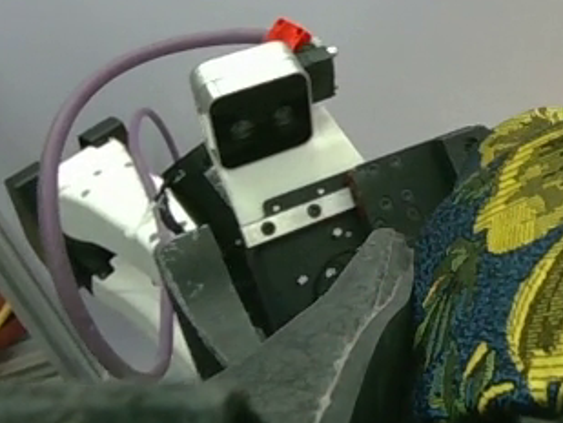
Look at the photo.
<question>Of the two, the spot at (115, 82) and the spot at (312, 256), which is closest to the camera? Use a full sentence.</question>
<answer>Looking at the spot at (115, 82) and the spot at (312, 256), the camera sits closer to the spot at (312, 256).</answer>
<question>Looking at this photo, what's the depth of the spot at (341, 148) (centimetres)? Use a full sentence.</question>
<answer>The distance between the lens and the spot at (341, 148) is 35.4 centimeters.</answer>
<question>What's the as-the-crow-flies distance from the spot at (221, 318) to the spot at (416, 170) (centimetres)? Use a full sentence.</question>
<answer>The estimated distance from the spot at (416, 170) to the spot at (221, 318) is 10.1 centimeters.</answer>
